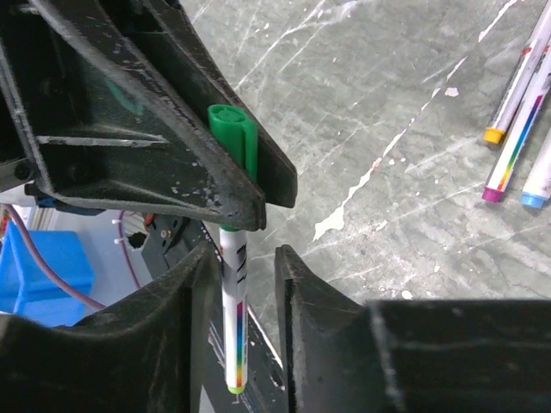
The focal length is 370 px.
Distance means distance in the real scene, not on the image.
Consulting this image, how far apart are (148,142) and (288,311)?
6.7 centimetres

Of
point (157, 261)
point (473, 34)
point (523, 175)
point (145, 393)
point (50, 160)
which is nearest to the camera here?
point (145, 393)

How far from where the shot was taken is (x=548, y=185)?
20.8cm

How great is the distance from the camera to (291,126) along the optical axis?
0.35 metres

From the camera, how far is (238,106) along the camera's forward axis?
0.390ft

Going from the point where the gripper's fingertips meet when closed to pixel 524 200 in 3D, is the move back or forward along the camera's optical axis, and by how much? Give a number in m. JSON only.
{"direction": "forward", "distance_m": 0.068}

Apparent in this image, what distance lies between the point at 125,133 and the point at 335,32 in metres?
0.26

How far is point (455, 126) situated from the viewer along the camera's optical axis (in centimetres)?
25.0

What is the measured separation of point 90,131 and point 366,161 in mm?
216

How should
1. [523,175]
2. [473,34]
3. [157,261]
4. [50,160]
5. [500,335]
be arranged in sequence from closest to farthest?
[500,335]
[50,160]
[523,175]
[473,34]
[157,261]

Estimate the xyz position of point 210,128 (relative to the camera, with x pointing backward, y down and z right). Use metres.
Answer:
(-0.113, -0.024, -0.020)

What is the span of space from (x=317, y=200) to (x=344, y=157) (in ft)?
0.14

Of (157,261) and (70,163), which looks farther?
(157,261)

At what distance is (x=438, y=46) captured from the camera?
26.0cm

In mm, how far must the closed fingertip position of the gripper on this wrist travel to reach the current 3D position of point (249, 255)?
230

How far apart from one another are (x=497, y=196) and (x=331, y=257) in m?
0.13

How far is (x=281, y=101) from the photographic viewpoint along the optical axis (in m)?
0.36

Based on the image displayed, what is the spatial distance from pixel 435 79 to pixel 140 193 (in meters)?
0.22

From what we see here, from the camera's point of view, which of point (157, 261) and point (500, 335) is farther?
point (157, 261)

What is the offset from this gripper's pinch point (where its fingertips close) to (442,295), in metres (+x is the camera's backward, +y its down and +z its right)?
(-0.102, 0.041, 0.122)

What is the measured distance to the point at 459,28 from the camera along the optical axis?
9.90 inches

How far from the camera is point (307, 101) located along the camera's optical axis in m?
0.34

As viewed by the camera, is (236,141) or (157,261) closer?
(236,141)

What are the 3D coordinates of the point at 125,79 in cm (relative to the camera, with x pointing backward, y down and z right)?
(-10.2, -3.5, -4.2)

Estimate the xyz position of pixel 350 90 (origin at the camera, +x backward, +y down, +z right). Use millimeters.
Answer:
(-306, -94, 61)

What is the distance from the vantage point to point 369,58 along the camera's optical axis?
11.64 inches

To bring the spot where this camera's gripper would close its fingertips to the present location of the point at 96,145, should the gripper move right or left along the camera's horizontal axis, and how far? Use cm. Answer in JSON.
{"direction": "left", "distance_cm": 4.6}
